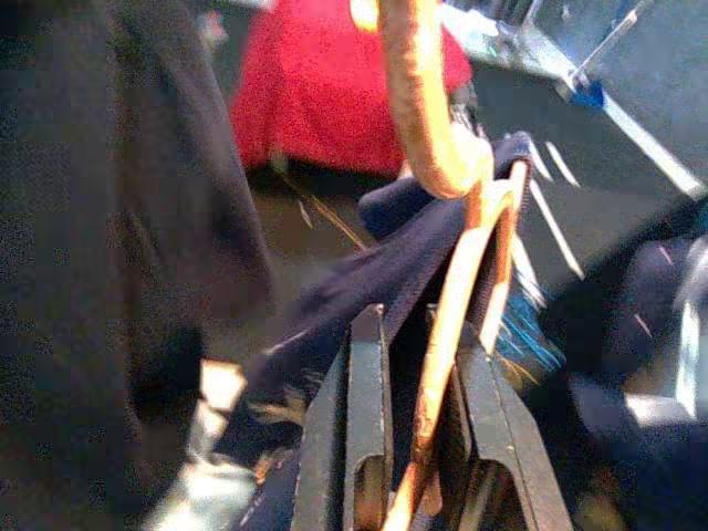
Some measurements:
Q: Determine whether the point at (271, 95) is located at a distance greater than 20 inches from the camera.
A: Yes.
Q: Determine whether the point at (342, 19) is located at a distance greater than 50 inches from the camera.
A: No.
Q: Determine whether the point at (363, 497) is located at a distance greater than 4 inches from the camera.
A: No.
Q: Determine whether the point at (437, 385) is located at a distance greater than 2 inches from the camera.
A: Yes.
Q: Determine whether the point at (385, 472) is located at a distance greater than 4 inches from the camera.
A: No.
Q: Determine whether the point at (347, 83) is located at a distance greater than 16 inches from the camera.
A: Yes.
